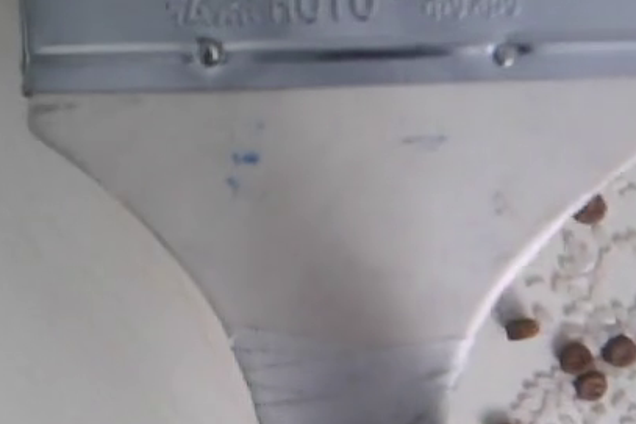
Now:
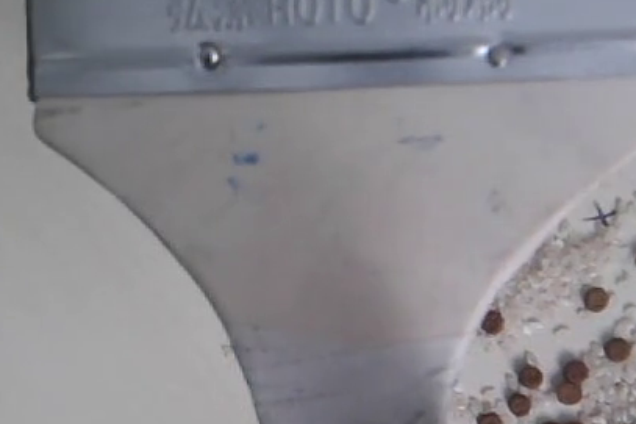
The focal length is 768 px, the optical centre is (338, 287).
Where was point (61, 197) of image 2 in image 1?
out of view
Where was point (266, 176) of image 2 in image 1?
moved
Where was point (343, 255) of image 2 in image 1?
moved
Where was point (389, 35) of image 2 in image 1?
moved
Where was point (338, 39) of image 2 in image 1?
moved
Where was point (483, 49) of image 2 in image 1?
moved
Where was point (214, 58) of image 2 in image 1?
moved
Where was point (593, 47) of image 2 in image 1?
moved
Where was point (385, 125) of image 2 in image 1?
moved
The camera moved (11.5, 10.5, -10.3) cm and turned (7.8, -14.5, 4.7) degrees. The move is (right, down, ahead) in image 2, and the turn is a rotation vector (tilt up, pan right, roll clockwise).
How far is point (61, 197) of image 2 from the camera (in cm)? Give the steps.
In image 1: out of view, so can't triangulate
Depth ≈ 29.0 cm
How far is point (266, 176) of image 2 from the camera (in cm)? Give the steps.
In image 1: it moved, so can't triangulate
Depth ≈ 10.6 cm
